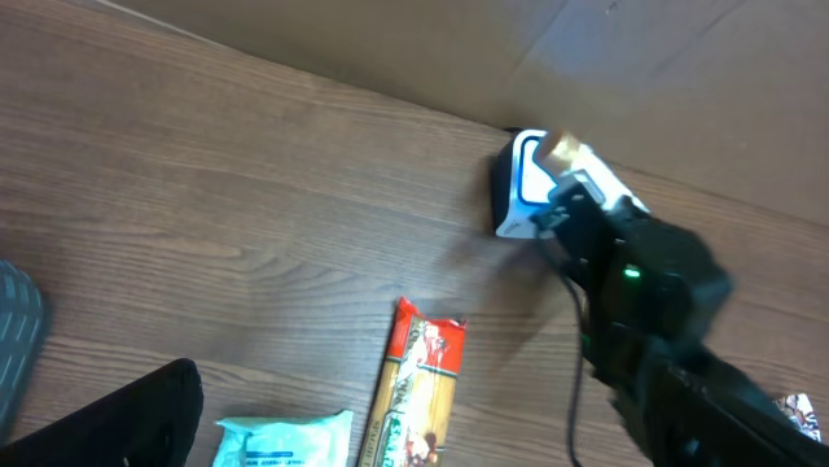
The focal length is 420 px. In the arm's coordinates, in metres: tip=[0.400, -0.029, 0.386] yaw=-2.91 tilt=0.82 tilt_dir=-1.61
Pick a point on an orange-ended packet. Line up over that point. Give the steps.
Orange-ended packet: at (404, 440)
Going straight down, the gripper lands at: (314, 376)
Gap right in the picture ≈ 0.093 m
Gap up in the picture ≈ -0.061 m
Picture right, in the arm's axes = (cos(yaw), sin(yaw)) = (cos(-2.91), sin(-2.91)) = (-0.973, -0.230)
Picture up, in the arm's axes = (-sin(yaw), cos(yaw)) = (0.230, -0.973)
Move = gap right · picture right + gap up · picture up = 0.093 · (-0.973, -0.230) + (-0.061) · (0.230, -0.973) = (-0.105, 0.038) m
Target = tip + move = (0.400, -0.029) + (-0.105, 0.038) = (0.295, 0.009) m
Length of the move = √((-0.105)² + 0.038²) = 0.112 m
Lined up before the move (within 0.02 m)? 0.112 ≥ 0.02, so no
